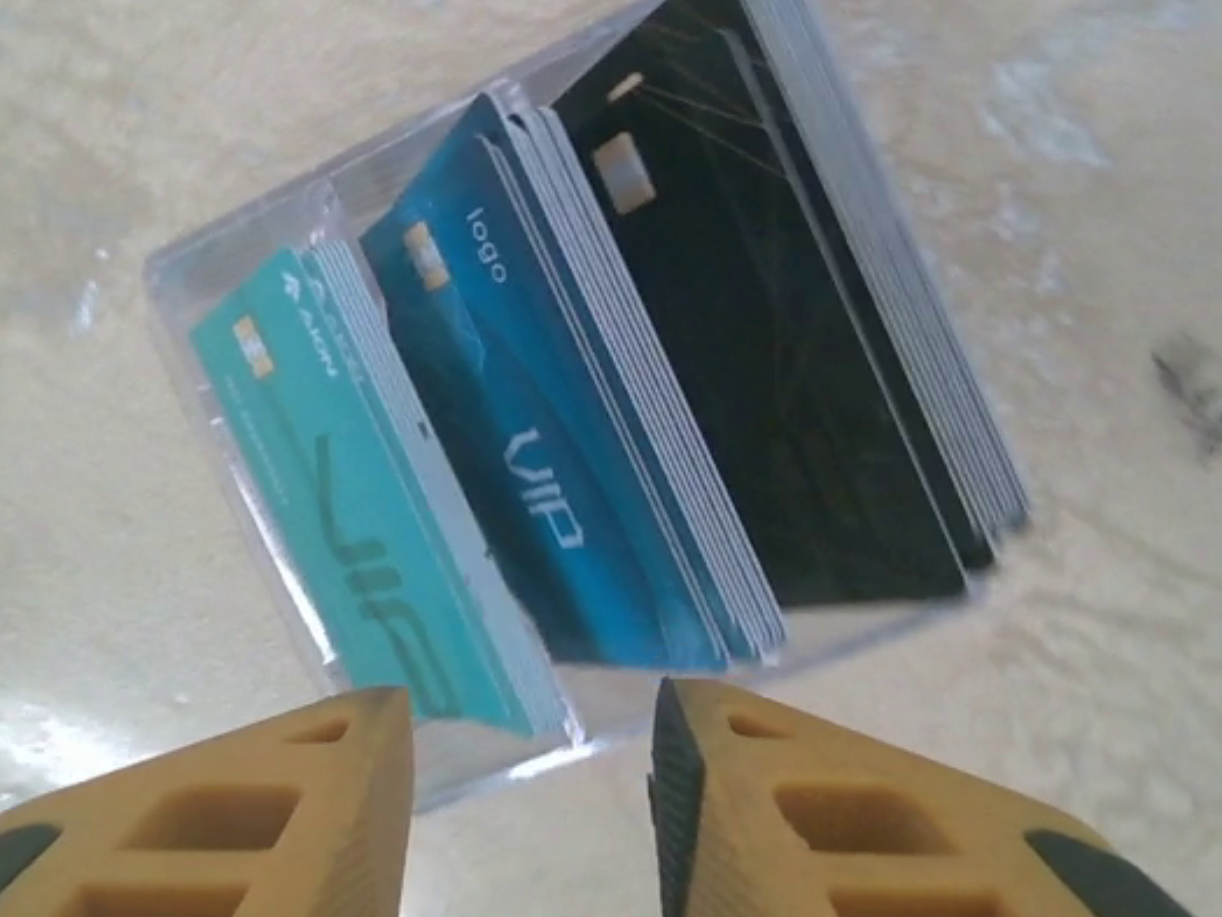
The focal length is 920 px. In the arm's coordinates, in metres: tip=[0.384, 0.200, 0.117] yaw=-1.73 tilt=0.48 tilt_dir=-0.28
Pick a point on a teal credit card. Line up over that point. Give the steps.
Teal credit card: pixel (376, 568)
Going straight down, the gripper lands at: (521, 610)
Gap right in the image ≈ -0.025 m
Gap up in the image ≈ 0.004 m
Image right, in the arm's axes = (cos(yaw), sin(yaw)) = (cos(-1.73), sin(-1.73)) = (-0.159, -0.987)
Image up, in the arm's axes = (-sin(yaw), cos(yaw)) = (0.987, -0.159)
Move = gap right * image right + gap up * image up = -0.025 * (-0.159, -0.987) + 0.004 * (0.987, -0.159) = (0.008, 0.024) m
Target = tip + move = (0.384, 0.200) + (0.008, 0.024) = (0.392, 0.224) m
Length of the move = sqrt(0.008^2 + 0.024^2) = 0.025 m
Lined up before moving (within 0.02 m)? 0.025 >= 0.02, so no
